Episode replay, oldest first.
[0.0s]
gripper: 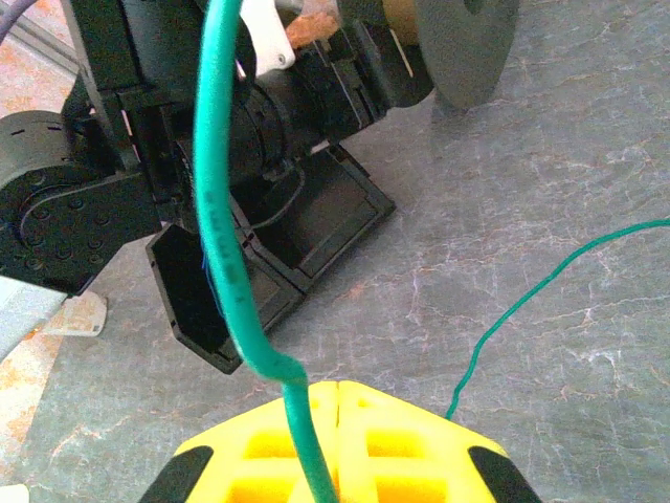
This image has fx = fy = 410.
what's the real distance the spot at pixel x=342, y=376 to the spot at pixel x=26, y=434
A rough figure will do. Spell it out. Twenty-three inches
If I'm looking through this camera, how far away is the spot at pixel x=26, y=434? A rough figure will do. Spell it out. Twenty-five inches
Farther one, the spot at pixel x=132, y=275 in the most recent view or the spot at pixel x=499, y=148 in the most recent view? The spot at pixel x=132, y=275 in the most recent view
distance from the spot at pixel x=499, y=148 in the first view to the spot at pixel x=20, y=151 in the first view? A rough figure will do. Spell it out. Fourteen inches
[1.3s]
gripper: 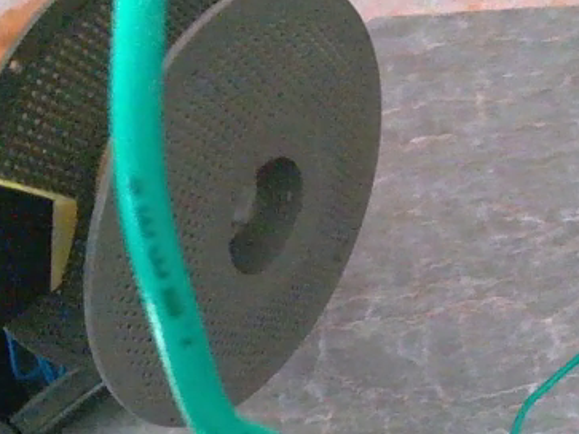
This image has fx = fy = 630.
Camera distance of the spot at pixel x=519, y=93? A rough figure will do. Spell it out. Nineteen inches
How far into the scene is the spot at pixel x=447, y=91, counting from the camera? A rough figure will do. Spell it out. Twenty inches
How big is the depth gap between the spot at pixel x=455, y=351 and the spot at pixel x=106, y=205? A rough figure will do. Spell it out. Seven inches
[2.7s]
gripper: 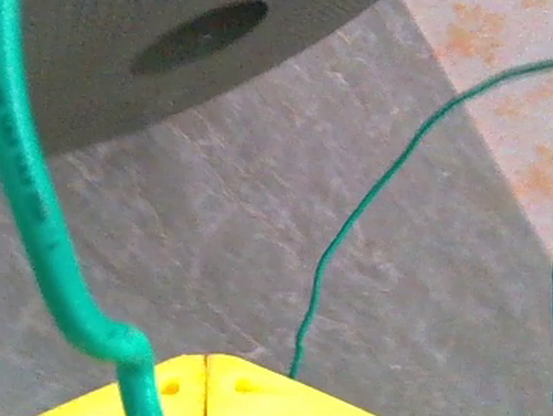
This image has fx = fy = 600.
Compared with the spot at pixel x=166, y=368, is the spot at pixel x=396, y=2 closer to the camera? No
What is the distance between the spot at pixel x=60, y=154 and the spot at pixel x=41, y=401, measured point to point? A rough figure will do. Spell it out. Four inches
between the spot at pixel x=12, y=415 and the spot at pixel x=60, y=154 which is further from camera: The spot at pixel x=60, y=154
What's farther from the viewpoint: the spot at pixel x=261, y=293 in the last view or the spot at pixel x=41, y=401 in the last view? The spot at pixel x=261, y=293 in the last view
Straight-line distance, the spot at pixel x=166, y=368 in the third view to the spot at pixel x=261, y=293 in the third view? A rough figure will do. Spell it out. Ten inches
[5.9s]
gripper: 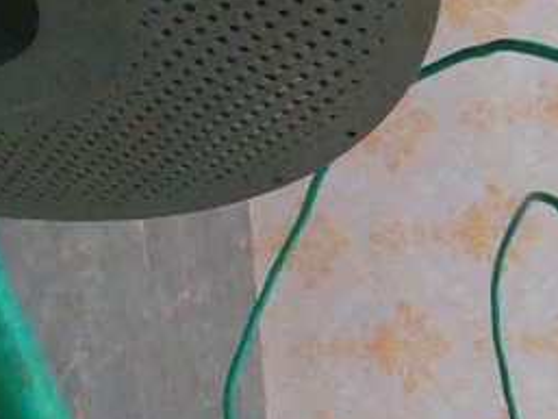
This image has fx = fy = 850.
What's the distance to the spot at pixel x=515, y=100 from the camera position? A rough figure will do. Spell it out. Twenty-one inches
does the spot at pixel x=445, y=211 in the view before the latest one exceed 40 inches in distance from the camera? No
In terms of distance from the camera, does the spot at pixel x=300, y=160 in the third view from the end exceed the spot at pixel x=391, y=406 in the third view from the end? No
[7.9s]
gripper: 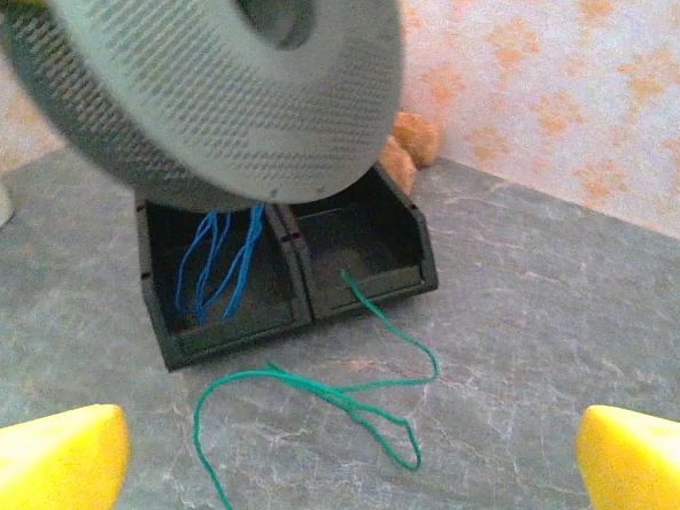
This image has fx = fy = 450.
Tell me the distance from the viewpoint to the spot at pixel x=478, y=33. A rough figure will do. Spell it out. Twenty inches
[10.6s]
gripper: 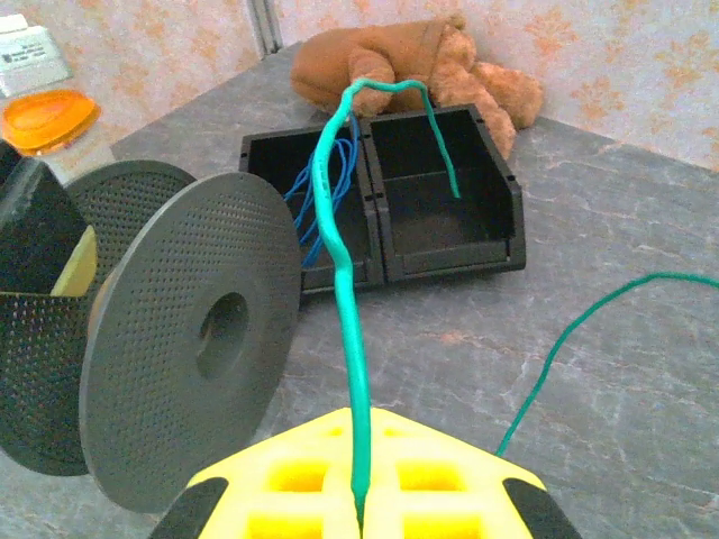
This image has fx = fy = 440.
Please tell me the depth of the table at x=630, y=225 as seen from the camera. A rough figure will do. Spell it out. Seventeen inches
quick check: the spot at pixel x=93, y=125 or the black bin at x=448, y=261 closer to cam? The black bin at x=448, y=261
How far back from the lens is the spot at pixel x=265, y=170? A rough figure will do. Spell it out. Eighteen inches
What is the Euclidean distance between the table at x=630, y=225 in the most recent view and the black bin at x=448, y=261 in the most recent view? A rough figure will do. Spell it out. Eight inches
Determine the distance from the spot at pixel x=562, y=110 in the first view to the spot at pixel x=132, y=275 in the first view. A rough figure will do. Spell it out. Twenty-four inches
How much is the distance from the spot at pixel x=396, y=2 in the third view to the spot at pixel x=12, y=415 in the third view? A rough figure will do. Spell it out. Eighteen inches
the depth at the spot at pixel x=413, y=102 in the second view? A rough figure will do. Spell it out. Twenty inches
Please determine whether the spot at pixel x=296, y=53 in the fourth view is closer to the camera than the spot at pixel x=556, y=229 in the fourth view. Yes
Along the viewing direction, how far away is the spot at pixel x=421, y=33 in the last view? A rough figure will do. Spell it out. Nineteen inches
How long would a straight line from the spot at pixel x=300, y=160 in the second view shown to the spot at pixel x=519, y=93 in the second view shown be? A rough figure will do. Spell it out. Eleven inches
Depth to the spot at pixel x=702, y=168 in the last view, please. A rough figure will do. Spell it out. Nineteen inches
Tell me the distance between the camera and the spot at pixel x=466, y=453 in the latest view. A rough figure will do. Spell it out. Three inches
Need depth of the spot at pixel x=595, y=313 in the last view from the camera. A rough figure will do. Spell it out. Fifteen inches
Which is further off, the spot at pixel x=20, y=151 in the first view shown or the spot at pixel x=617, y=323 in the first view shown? The spot at pixel x=617, y=323 in the first view shown
